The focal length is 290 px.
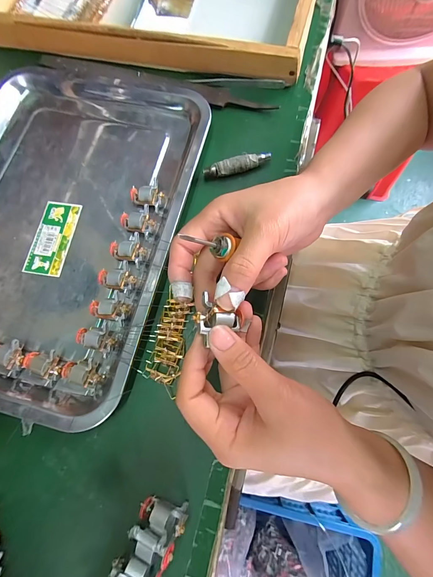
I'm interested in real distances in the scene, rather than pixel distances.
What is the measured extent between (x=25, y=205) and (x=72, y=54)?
0.698 feet

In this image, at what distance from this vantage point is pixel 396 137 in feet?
0.77

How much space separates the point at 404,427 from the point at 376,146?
11.97 inches

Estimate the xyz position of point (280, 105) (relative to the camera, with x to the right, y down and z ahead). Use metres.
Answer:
(0.072, -0.208, 0.312)

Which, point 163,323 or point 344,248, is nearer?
point 163,323

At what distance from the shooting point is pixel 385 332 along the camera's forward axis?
0.28 metres

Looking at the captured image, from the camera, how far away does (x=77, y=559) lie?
245 mm

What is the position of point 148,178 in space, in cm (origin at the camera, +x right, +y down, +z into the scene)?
(-7.3, -12.1, 31.1)

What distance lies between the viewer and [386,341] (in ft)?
0.93

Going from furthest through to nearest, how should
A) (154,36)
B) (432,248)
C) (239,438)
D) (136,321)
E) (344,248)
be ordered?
1. (344,248)
2. (154,36)
3. (136,321)
4. (432,248)
5. (239,438)

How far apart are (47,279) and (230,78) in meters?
0.30

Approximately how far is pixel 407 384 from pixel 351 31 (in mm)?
827

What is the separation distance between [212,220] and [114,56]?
307 mm

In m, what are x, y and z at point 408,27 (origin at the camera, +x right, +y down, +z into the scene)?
(0.442, -0.601, 0.613)

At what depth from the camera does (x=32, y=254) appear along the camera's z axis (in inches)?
11.89

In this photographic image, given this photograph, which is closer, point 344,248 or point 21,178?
point 21,178

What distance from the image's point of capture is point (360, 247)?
376mm

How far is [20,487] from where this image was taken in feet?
0.85

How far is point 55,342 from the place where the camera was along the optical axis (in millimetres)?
282

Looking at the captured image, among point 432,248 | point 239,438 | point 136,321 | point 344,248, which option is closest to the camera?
point 239,438

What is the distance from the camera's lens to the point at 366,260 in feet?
1.21

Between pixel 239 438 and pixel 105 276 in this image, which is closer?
pixel 239 438
